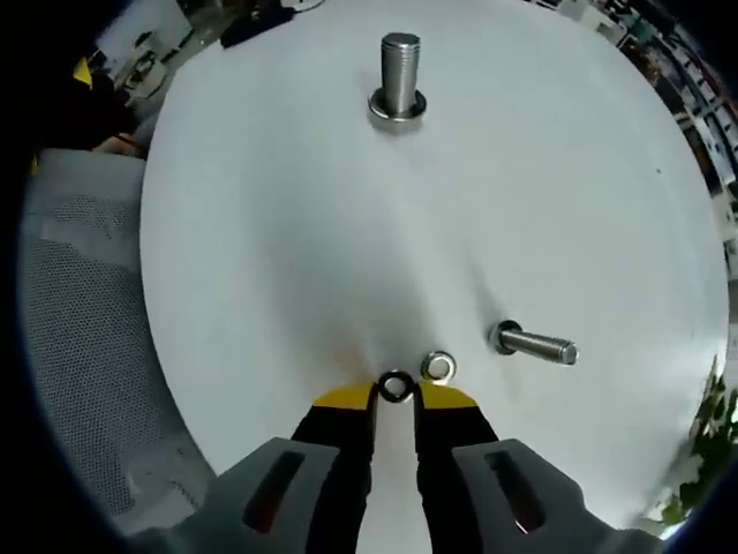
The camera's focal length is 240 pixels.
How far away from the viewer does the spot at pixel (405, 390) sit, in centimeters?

12

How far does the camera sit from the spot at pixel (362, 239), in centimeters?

13

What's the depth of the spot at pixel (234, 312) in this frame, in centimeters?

12

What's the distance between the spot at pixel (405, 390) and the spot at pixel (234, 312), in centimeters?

11

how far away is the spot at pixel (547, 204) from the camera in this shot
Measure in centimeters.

13

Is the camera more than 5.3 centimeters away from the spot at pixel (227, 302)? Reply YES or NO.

YES

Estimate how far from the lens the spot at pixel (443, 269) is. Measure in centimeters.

13

